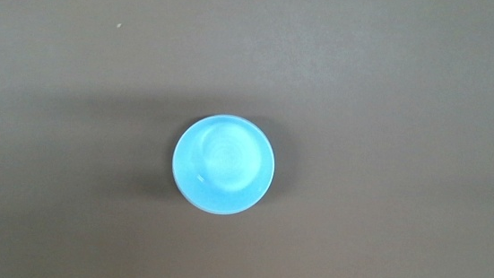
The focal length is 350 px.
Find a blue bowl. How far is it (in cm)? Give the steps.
Position in the image: (223, 160)
Opposite edges: (172, 164), (273, 164)
Apparent size = 273 - 172 = 101 px
Physical size ≈ 12.2 cm
Depth = focal length × physical size / apparent size = 350 × 12.2 / 101 = 42.3 cm
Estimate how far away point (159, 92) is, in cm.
43.2
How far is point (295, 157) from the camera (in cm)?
45.8
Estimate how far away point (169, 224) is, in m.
0.48
